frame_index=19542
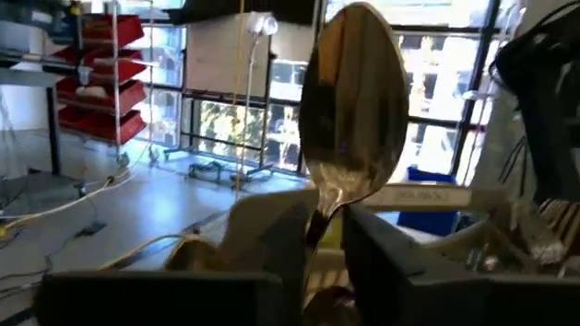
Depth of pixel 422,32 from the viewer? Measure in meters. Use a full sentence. Relative to the camera, pixel 422,32 sits at a depth of 2.66m.
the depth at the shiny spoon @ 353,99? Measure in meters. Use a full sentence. The shiny spoon @ 353,99 is at a depth of 0.09m.
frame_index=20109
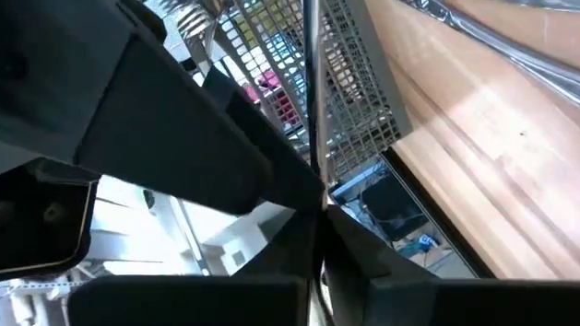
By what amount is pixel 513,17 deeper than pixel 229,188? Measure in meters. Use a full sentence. Along the optical axis, pixel 513,17 lies beyond pixel 229,188 by 0.12m.
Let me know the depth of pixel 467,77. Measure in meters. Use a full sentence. The z-distance from the camera to pixel 467,77 is 0.27m.
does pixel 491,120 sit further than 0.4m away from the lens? nope
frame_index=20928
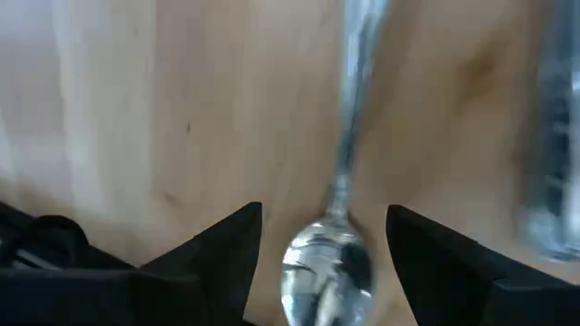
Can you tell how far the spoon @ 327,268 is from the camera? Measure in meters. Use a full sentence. The camera sees the spoon @ 327,268 at a depth of 0.13m.
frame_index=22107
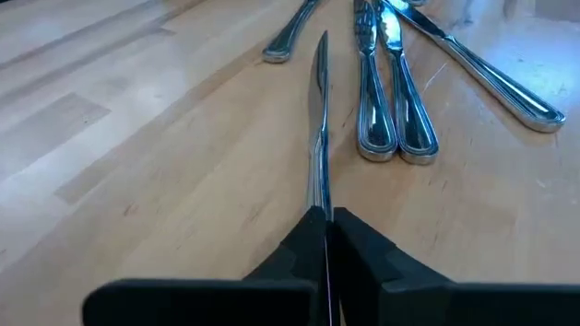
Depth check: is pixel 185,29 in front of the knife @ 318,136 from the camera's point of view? nope
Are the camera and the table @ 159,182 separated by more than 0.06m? yep
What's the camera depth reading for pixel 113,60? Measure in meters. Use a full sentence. The depth of pixel 113,60 is 0.22m.
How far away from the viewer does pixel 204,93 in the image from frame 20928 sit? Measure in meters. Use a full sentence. The camera depth at pixel 204,93 in the image from frame 20928 is 0.13m.
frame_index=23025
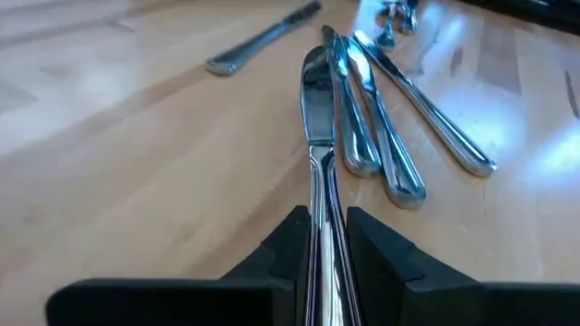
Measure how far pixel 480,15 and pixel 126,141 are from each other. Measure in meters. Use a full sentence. A string stretched from pixel 480,15 to pixel 126,141 would measure 0.59m.
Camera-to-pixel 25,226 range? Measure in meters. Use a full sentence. From the lens, pixel 25,226 is about 0.12m away.
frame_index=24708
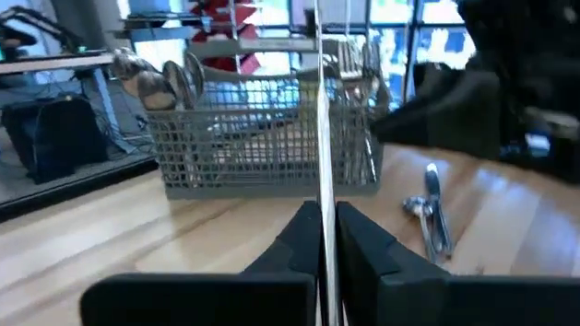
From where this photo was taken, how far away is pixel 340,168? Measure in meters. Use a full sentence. The distance between the lens and pixel 340,168 is 0.41m.
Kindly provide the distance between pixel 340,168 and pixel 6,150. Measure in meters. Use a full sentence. In the real scene, pixel 340,168 and pixel 6,150 are separated by 2.85m, point to point.
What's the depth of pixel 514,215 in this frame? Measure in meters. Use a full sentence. Measured from the camera, pixel 514,215 is 0.39m away.
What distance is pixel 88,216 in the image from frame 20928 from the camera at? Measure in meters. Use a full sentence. Measured from the camera, pixel 88,216 in the image from frame 20928 is 0.18m away.
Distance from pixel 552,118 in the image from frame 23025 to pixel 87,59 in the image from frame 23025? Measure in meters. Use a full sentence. distance from pixel 87,59 in the image from frame 23025 to pixel 552,118 in the image from frame 23025 is roughly 0.41m
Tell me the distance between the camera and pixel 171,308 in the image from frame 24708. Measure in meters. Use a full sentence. From the lens, pixel 171,308 in the image from frame 24708 is about 0.03m away.
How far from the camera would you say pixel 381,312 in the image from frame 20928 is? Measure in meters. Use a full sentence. Pixel 381,312 in the image from frame 20928 sits 0.14m from the camera.
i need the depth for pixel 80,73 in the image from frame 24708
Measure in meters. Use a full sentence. Pixel 80,73 in the image from frame 24708 sits 2.23m from the camera.
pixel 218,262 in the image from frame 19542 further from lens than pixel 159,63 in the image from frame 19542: nope
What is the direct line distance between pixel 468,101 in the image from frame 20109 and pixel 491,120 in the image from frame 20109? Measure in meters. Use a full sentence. The Euclidean distance from pixel 468,101 in the image from frame 20109 to pixel 491,120 in the image from frame 20109 measures 0.03m.
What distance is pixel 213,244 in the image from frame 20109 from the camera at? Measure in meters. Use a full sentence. The distance from the camera to pixel 213,244 in the image from frame 20109 comes out to 3.41m.
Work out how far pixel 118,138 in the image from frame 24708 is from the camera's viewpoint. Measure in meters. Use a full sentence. Pixel 118,138 in the image from frame 24708 is at a depth of 2.45m.
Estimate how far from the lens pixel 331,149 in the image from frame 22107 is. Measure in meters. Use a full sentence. By my estimate, pixel 331,149 in the image from frame 22107 is 0.16m from the camera.
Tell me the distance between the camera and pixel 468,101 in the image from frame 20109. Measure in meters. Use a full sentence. Measured from the camera, pixel 468,101 in the image from frame 20109 is 0.28m away.
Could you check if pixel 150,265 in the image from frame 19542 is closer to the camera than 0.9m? nope
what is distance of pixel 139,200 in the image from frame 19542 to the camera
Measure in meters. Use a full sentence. The camera sees pixel 139,200 in the image from frame 19542 at a depth of 2.31m.
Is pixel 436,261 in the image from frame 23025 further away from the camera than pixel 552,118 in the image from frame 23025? nope
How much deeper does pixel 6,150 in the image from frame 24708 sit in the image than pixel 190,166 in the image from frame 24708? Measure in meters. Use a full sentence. Relative to the camera, pixel 6,150 in the image from frame 24708 is deeper than pixel 190,166 in the image from frame 24708 by 1.81m.
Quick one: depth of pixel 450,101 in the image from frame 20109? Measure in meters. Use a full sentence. Pixel 450,101 in the image from frame 20109 sits 0.31m from the camera.
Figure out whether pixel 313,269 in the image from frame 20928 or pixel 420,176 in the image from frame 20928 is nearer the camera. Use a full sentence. When pixel 420,176 in the image from frame 20928 and pixel 313,269 in the image from frame 20928 are compared by distance to the camera, the closer is pixel 420,176 in the image from frame 20928.
